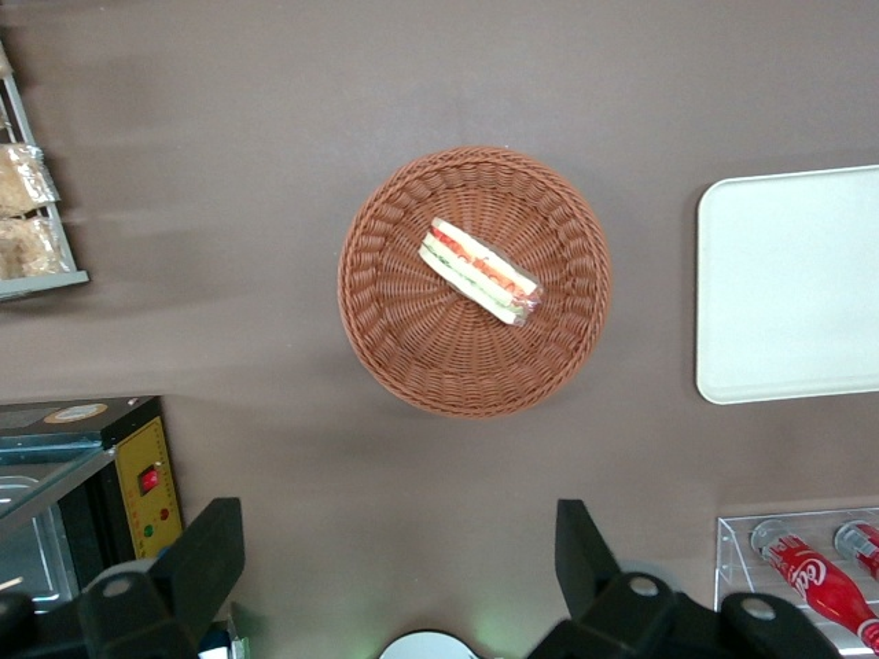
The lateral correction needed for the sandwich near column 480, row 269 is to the right.
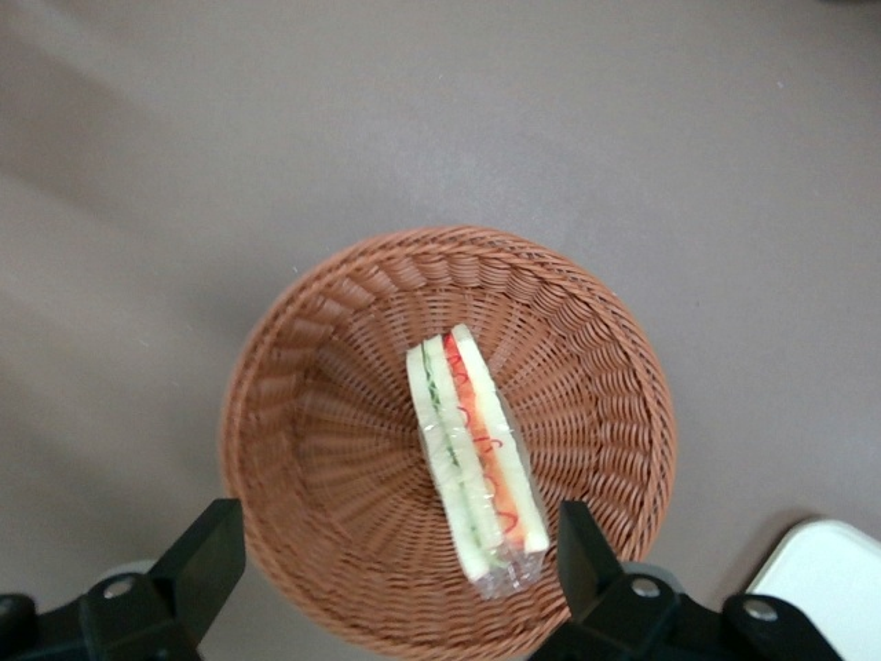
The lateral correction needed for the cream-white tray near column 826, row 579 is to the right.
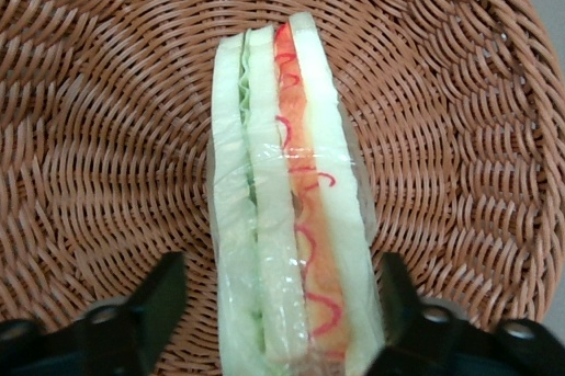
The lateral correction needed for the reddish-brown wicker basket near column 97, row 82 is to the left.
